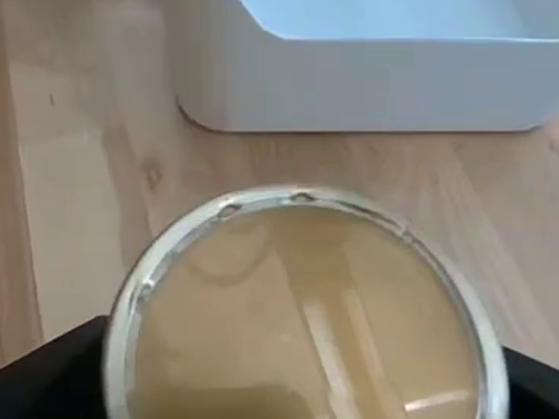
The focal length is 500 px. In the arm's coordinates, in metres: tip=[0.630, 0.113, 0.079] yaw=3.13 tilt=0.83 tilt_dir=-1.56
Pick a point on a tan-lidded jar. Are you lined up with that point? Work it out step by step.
Tan-lidded jar: at (308, 356)
Where the gripper would land if it went straight down: (268, 334)
Error right in the image ≈ 0.004 m
Error up in the image ≈ -0.013 m
Image right, in the arm's axes = (cos(yaw), sin(yaw)) = (cos(3.13), sin(3.13)) = (-1.000, 0.012)
Image up, in the arm's axes = (-sin(yaw), cos(yaw)) = (-0.012, -1.000)
Move = error right × image right + error up × image up = 0.004 × (-1.000, 0.012) + (-0.013) × (-0.012, -1.000) = (-0.004, 0.013) m
Target = tip + move = (0.630, 0.113) + (-0.004, 0.013) = (0.626, 0.126) m
Distance to move = √((-0.004)² + 0.013²) = 0.014 m
Lined up (within 0.02 m)? 0.014 < 0.02, so yes
